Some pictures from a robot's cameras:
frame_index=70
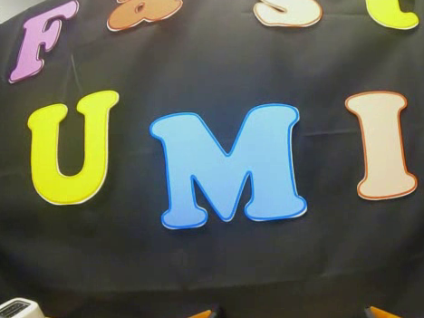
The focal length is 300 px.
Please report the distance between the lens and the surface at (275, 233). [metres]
About 0.637 metres from the camera.
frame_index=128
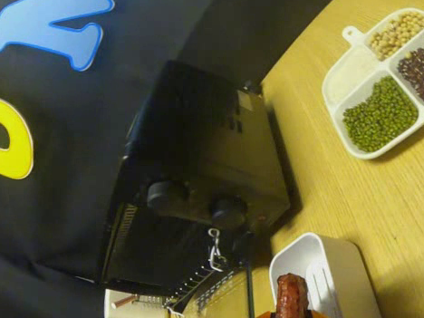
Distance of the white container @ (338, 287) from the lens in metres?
It's roughly 0.155 metres from the lens.
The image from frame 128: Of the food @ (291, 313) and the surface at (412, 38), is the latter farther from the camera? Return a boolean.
true
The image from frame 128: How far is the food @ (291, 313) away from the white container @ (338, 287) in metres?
Just about 0.083 metres.
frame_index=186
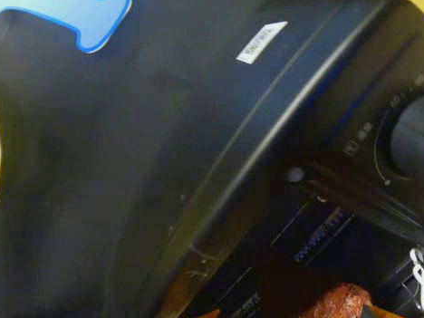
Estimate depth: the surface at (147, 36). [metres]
The camera is 0.379 metres from the surface at (147, 36).
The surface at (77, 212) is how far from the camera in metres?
Maybe 0.468 metres.
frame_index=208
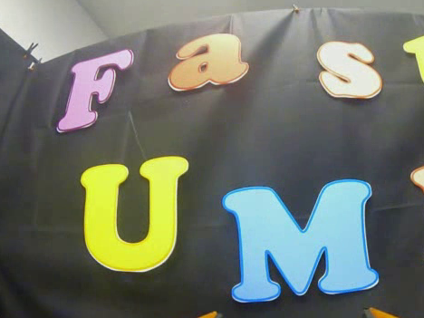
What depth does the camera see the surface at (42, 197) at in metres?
It's 0.744 metres away.
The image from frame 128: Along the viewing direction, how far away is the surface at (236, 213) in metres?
The surface at (236, 213) sits about 0.276 metres away.
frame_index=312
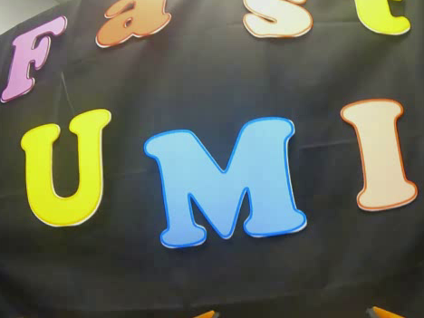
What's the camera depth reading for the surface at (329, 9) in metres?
Looks like 0.671 metres.
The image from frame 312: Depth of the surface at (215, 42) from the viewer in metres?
It's roughly 0.697 metres from the lens.
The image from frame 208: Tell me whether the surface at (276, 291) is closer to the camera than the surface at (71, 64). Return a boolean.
true
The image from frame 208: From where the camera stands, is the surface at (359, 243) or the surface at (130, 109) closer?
The surface at (359, 243) is the nearer one.
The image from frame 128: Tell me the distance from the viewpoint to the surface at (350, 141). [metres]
I'd say 0.231 metres.
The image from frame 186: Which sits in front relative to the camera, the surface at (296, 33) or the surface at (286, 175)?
The surface at (286, 175) is nearer.
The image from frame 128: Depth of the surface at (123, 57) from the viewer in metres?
Its depth is about 0.521 metres.
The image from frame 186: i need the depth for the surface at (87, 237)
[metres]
0.488 metres from the camera.
